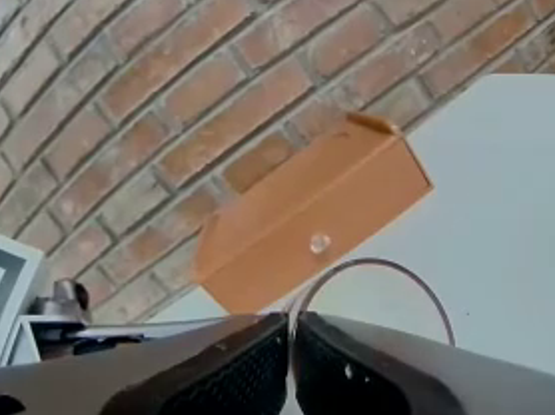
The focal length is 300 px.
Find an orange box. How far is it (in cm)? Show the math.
Pixel: (292, 226)
Opposite edges: (206, 289), (405, 142)
Size in the image = sqrt((405 - 206)**2 + (289 - 142)**2) = 247 px
True size ~ 23.7 cm
Distance = focal length * true size / size in the image = 300 * 23.7 / 247 = 28.8 cm
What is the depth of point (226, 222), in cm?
36.3
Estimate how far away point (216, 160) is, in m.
0.40
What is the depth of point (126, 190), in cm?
39.4
